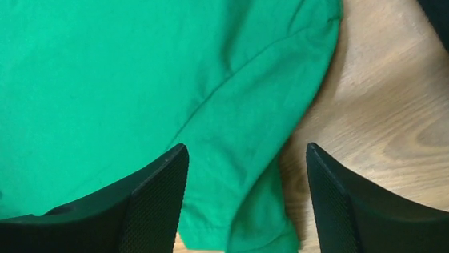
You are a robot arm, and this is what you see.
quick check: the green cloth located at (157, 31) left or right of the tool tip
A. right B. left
B
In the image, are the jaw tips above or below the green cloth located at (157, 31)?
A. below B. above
A
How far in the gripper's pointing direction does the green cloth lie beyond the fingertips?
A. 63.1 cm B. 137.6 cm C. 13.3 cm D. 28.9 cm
C
